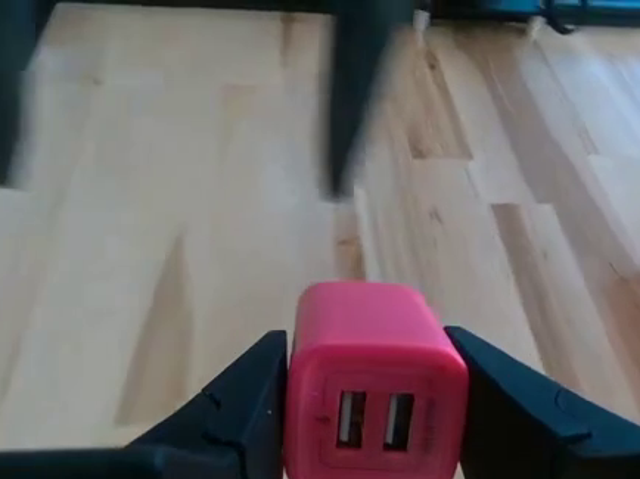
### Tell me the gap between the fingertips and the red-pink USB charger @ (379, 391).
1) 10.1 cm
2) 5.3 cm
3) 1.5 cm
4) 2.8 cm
4) 2.8 cm

